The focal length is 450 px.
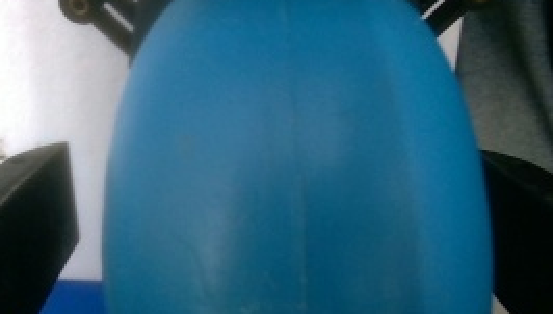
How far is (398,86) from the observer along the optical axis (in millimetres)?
67

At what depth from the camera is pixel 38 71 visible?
0.233 m

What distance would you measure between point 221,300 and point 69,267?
25.5 centimetres

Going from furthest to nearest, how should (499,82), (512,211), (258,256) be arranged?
(499,82) > (512,211) > (258,256)

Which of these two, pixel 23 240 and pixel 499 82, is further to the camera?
pixel 499 82

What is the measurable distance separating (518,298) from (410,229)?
42mm

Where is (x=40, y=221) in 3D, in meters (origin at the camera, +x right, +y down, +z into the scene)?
(-0.044, 0.012, 0.080)

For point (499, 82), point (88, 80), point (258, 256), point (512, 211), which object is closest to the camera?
point (258, 256)

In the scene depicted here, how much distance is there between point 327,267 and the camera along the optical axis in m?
0.062

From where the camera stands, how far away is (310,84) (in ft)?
0.212

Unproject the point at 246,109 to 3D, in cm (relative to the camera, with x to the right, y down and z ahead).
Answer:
(-0.4, -0.7, 6.3)

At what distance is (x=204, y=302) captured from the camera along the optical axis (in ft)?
0.197

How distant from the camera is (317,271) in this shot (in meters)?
0.062

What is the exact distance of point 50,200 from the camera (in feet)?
0.275

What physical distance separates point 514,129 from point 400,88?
0.340m

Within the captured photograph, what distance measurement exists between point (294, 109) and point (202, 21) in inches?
0.83

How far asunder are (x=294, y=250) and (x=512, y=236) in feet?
0.165

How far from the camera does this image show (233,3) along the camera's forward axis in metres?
0.071

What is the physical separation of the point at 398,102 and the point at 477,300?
0.030m

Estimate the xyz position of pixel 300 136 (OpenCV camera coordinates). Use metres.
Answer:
(0.003, -0.003, 0.063)

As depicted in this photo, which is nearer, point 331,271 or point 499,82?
point 331,271

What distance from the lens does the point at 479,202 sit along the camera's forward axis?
2.74 inches

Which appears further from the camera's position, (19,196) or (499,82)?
(499,82)
